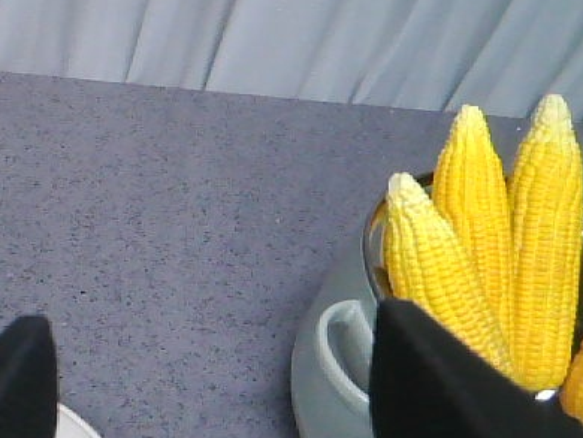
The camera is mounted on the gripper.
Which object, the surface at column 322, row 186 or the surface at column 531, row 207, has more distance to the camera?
Looks like the surface at column 322, row 186.

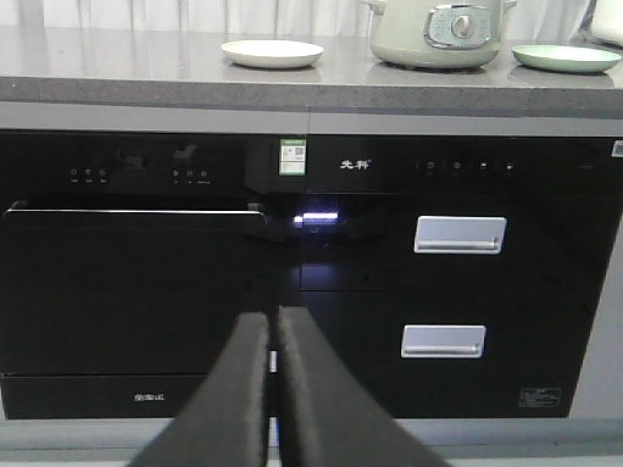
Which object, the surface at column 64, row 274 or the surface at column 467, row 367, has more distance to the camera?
Looks like the surface at column 467, row 367.

